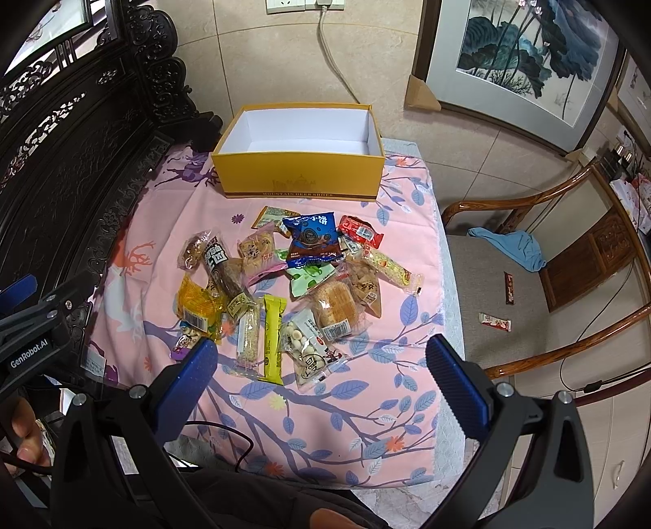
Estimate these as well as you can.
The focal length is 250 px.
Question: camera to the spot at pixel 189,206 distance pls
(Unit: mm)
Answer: 488

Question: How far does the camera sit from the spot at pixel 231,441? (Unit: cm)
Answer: 28.9

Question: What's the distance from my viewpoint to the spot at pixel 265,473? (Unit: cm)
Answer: 26.6

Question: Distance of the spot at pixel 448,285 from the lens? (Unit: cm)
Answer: 41.8

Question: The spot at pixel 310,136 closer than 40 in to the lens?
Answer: yes

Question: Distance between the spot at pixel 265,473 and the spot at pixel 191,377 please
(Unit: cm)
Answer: 31.2

